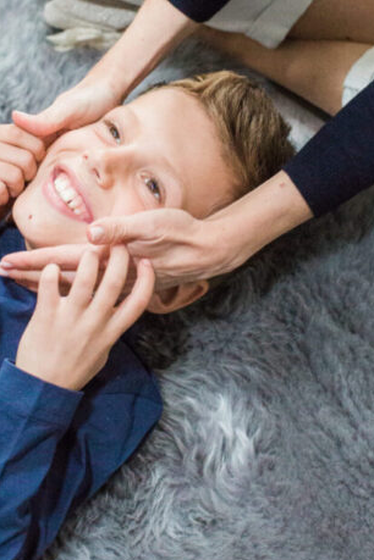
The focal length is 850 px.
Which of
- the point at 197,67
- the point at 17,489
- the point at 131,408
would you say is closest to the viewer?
the point at 17,489

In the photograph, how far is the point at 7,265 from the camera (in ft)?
2.95

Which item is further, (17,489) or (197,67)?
(197,67)

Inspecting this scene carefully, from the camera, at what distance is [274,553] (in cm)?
105

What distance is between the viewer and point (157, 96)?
961 mm

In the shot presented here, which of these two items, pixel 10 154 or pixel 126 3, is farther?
pixel 126 3

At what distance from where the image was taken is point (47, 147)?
965 mm

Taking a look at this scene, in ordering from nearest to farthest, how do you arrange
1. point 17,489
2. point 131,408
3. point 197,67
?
point 17,489, point 131,408, point 197,67

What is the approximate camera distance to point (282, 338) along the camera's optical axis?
1.13 meters

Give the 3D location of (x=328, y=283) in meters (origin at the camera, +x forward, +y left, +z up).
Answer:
(1.14, -0.19, 0.00)

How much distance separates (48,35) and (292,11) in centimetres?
36

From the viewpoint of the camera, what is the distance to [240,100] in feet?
3.30

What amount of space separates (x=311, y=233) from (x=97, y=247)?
0.39m

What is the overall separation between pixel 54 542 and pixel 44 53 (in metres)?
0.66

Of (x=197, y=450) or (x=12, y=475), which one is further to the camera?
(x=197, y=450)

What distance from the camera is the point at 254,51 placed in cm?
121

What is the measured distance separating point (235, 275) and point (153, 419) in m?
0.22

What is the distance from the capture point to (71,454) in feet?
3.23

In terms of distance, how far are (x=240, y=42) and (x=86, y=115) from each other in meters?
0.34

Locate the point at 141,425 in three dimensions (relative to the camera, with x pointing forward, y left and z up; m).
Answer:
(1.05, 0.06, -0.17)

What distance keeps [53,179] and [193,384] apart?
35cm

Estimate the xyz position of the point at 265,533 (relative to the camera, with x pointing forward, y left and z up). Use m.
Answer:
(1.05, -0.09, -0.30)

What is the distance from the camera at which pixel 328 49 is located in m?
1.17
